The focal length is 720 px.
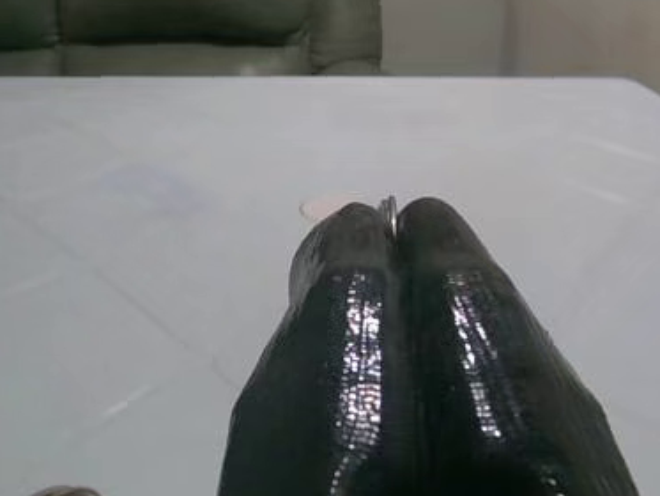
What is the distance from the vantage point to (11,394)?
11.04 inches

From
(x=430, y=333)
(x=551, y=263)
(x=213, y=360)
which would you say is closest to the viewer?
(x=430, y=333)

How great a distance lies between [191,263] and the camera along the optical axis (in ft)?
1.26

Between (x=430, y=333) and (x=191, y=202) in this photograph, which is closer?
(x=430, y=333)

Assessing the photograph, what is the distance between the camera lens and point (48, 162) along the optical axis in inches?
20.88

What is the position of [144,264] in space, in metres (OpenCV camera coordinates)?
(-0.098, 0.009, 0.382)

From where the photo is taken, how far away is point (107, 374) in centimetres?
29.4

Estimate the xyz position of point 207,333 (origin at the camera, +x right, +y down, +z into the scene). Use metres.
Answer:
(-0.054, 0.037, 0.322)

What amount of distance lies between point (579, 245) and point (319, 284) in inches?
14.61

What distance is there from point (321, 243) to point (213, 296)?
27.1 cm

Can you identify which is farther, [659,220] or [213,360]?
[659,220]

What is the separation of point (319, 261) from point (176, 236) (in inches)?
13.64

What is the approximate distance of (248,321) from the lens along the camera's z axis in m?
0.33

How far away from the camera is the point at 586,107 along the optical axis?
75.7cm

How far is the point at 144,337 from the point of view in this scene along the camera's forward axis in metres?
0.32

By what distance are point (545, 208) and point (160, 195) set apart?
251mm

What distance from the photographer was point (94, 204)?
0.46 metres

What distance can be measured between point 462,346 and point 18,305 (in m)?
0.32

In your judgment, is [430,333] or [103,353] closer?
[430,333]

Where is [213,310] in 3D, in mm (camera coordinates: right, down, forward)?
(-55, 29, 340)

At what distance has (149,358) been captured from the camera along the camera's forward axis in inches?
11.99

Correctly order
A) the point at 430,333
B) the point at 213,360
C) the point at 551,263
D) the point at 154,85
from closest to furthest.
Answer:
1. the point at 430,333
2. the point at 213,360
3. the point at 551,263
4. the point at 154,85

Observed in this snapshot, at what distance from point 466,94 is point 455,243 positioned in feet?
2.48
